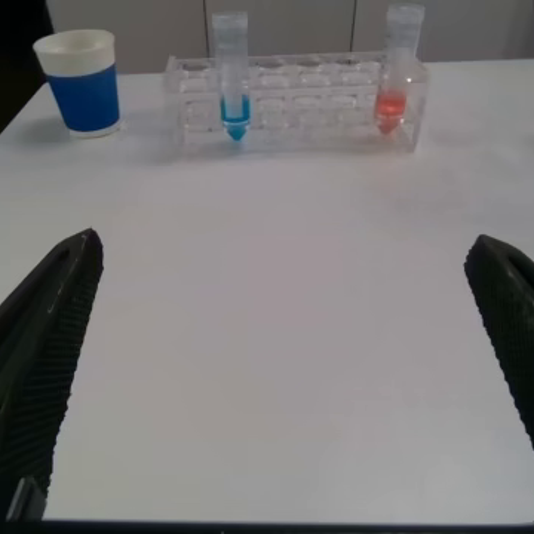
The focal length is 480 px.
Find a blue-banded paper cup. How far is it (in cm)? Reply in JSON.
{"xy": [74, 52], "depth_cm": 44.1}
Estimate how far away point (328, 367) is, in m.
0.28
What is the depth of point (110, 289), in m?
0.33
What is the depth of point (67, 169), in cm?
46.0
